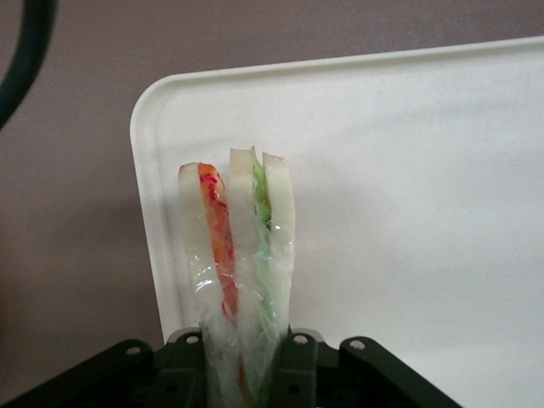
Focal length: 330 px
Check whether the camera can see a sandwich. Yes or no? Yes
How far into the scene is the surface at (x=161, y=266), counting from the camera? 22.0 cm
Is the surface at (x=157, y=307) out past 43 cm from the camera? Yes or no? No
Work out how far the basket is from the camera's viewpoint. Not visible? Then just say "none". none
